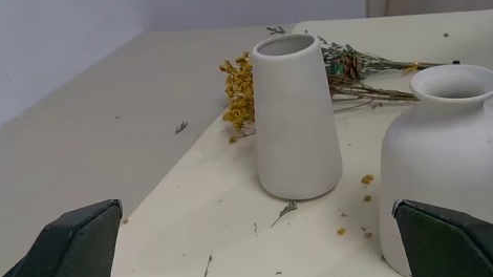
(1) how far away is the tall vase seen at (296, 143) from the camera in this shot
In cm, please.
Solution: 34.8cm
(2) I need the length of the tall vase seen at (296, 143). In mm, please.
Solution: 143mm
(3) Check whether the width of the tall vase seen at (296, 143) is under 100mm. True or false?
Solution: true
